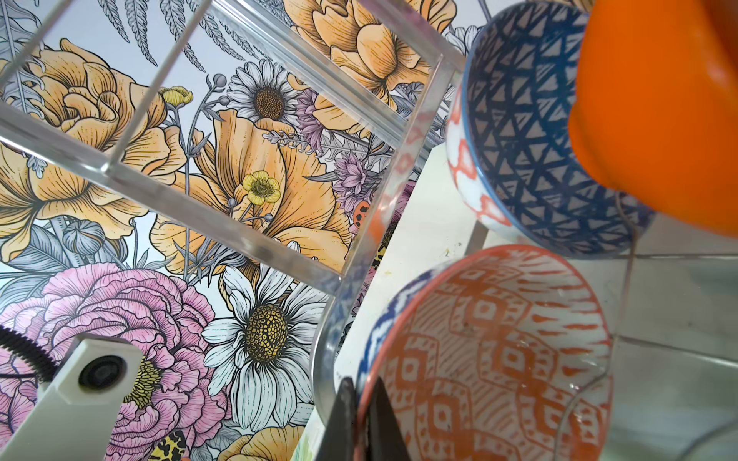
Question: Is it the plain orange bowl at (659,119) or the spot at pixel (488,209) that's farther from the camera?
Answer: spot at pixel (488,209)

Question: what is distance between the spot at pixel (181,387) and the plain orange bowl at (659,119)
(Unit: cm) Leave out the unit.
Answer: 61.1

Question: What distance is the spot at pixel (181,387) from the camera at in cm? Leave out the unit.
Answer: 45.3

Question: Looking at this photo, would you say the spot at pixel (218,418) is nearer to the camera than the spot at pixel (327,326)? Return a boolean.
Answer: false

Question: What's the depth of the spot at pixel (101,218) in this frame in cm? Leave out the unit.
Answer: 40.4

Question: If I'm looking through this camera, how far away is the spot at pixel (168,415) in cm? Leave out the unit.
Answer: 45.0

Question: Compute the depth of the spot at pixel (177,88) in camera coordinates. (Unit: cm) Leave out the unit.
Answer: 42.3

